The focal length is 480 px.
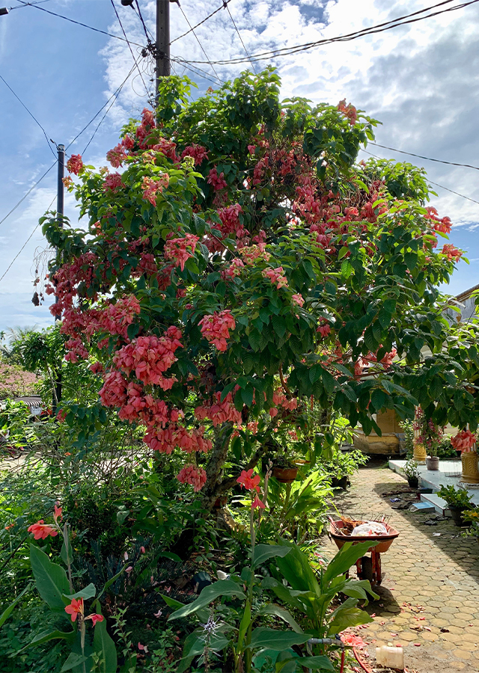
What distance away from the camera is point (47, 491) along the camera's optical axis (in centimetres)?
425

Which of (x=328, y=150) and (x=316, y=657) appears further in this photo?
(x=328, y=150)

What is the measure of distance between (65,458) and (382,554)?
4.49 metres

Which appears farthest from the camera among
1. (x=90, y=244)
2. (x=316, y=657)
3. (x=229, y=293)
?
(x=90, y=244)

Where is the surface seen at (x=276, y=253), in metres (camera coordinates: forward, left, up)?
(3.21, -0.25, 0.55)

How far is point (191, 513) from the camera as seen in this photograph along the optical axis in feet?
14.6

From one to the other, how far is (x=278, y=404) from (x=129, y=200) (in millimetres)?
2012

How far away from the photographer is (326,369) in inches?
121

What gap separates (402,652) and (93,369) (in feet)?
10.6

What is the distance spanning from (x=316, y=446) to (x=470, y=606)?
2.59 m

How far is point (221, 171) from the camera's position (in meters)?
4.57

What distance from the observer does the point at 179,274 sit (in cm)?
336

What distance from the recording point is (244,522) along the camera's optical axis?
543 centimetres

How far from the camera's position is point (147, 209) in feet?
10.4

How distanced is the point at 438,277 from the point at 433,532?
17.0 ft

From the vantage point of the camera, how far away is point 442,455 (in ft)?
39.0

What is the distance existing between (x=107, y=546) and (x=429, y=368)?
9.48 feet

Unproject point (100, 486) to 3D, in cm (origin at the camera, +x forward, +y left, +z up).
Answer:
(434, 126, -136)

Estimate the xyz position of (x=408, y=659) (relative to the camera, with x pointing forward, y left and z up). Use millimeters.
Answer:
(3873, -1362, -2613)

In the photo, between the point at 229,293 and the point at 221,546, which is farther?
the point at 221,546

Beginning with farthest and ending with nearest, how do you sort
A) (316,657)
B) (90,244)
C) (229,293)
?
(90,244), (229,293), (316,657)

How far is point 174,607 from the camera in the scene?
2971 millimetres
